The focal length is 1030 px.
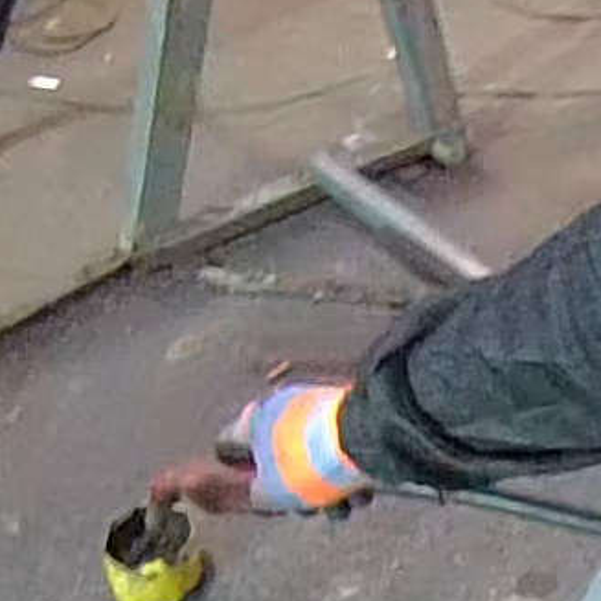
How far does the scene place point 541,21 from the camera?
1.710 meters

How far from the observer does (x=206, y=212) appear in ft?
4.076

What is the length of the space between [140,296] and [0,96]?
0.522 meters

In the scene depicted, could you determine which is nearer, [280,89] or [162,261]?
[162,261]

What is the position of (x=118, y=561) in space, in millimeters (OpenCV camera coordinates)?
(-150, 215, 839)

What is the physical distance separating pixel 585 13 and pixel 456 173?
565 millimetres

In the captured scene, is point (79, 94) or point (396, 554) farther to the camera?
point (79, 94)

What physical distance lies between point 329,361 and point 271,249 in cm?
19.5

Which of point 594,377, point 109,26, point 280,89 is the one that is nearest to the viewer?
point 594,377

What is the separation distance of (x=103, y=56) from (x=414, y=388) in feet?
4.204

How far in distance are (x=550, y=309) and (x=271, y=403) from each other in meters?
0.232

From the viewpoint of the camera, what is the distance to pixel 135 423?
1.031 meters

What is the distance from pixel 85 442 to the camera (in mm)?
1010

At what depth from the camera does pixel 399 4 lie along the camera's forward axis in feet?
4.279

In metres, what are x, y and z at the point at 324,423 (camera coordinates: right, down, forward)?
(0.013, 0.068, 0.566)

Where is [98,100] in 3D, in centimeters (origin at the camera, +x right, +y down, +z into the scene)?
(-30.3, -29.9, 155.5)

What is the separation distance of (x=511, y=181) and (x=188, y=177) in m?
0.419

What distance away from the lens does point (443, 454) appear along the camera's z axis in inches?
20.04

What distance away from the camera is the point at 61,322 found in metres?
1.122

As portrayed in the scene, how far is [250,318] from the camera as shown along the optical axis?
3.584 ft

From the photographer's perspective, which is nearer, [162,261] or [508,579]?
[508,579]

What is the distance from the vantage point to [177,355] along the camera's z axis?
107.6 cm

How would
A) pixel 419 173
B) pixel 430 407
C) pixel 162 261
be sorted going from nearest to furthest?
pixel 430 407, pixel 162 261, pixel 419 173
